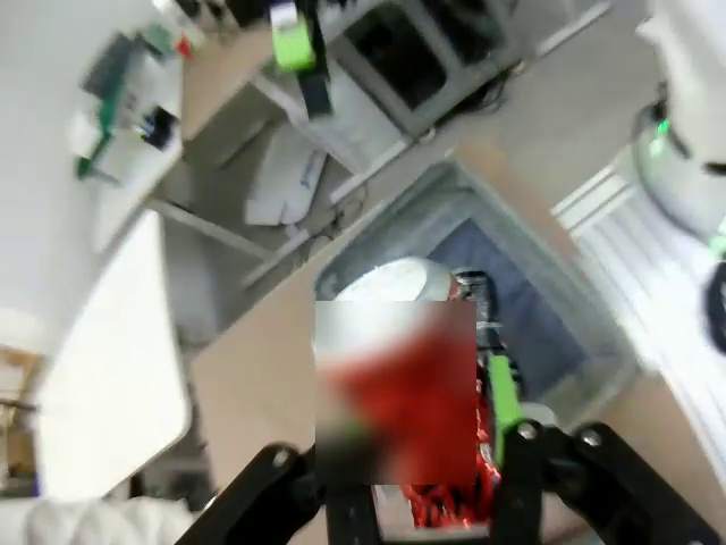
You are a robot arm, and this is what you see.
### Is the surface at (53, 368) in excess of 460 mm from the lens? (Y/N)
Y.

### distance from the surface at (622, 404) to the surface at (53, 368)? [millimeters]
1591 mm.

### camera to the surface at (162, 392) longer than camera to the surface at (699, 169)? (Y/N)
Y.

